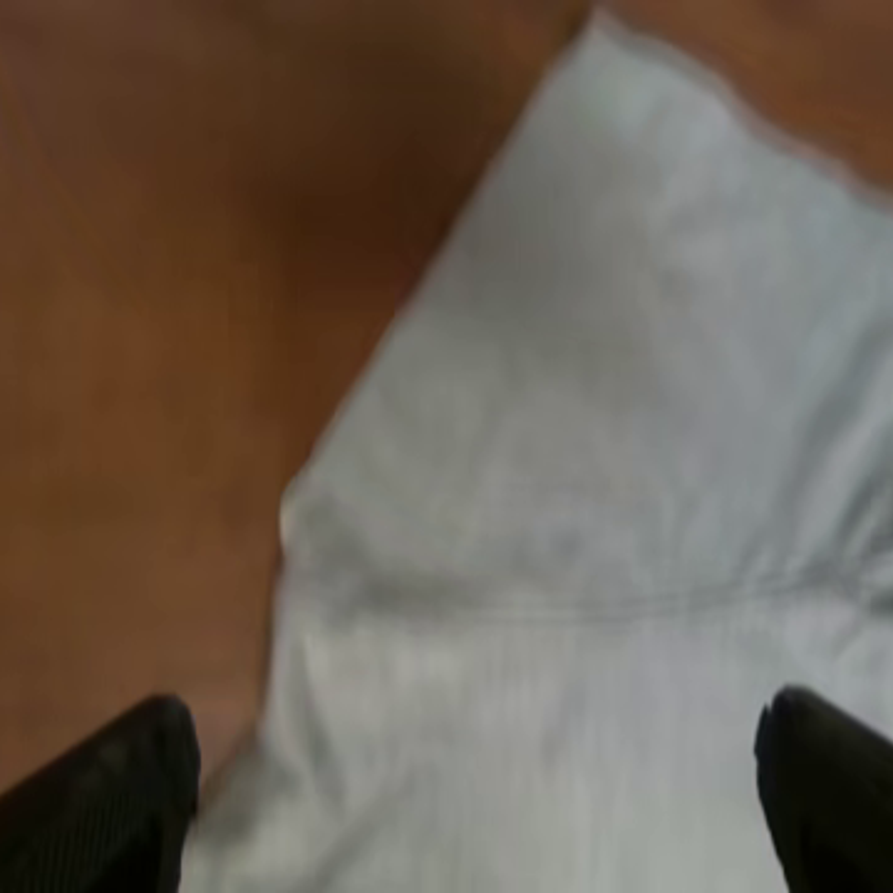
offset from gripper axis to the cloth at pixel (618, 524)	Right by 46 millimetres; down by 68 millimetres.
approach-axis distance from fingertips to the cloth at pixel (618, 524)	157 millimetres.
